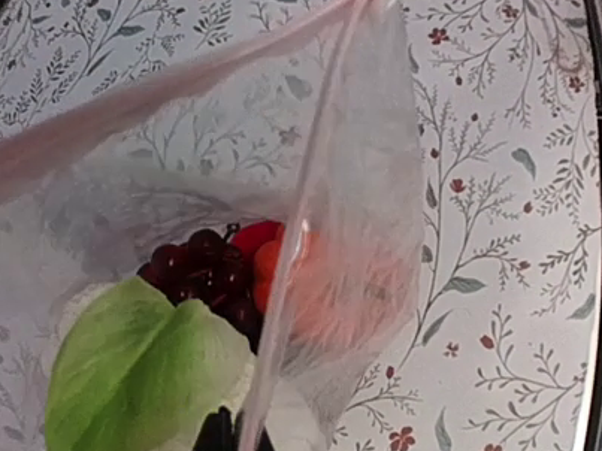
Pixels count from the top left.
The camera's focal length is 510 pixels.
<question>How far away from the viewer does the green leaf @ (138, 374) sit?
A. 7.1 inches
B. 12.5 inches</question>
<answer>A</answer>
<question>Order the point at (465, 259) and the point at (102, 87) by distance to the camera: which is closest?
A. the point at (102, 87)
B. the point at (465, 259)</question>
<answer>B</answer>
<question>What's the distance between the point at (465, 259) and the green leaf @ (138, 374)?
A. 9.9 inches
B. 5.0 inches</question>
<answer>A</answer>
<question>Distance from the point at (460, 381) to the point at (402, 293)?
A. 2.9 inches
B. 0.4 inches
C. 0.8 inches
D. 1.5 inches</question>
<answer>A</answer>
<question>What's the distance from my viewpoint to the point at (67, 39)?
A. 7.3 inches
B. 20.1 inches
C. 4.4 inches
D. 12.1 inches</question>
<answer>B</answer>
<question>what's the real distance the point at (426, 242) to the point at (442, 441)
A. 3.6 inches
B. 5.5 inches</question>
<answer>B</answer>
